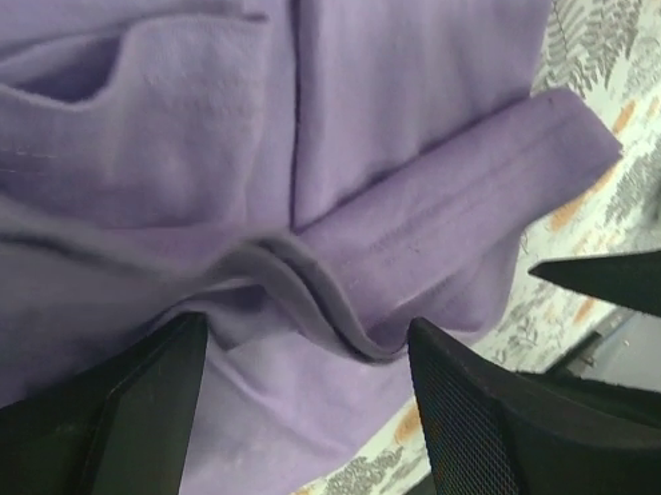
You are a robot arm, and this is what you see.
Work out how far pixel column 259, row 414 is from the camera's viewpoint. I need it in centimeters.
roughly 16.5 centimeters
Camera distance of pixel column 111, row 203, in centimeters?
roughly 11.0 centimeters
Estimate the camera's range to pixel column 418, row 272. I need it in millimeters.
roughly 167 millimeters
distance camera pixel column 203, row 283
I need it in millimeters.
roughly 129 millimeters
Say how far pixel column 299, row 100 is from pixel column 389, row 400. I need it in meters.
roughly 0.140 meters
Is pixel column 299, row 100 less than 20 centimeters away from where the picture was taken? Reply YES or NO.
YES
